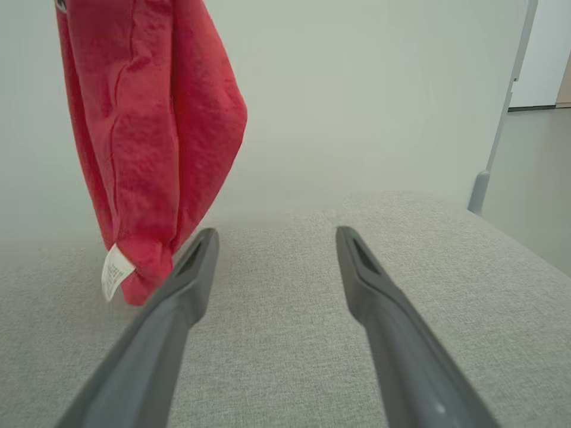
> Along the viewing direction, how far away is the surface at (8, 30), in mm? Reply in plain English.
In this image, the depth of the surface at (8, 30) is roughly 562 millimetres.
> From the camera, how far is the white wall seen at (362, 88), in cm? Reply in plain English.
Measured from the camera, the white wall seen at (362, 88) is 75.4 centimetres away.
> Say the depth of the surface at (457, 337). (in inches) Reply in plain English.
The surface at (457, 337) sits 10.0 inches from the camera.
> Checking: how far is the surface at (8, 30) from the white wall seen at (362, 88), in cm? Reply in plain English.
A string stretched from the surface at (8, 30) to the white wall seen at (362, 88) would measure 81.5 centimetres.
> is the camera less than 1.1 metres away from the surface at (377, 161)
yes
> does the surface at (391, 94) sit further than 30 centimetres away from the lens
yes
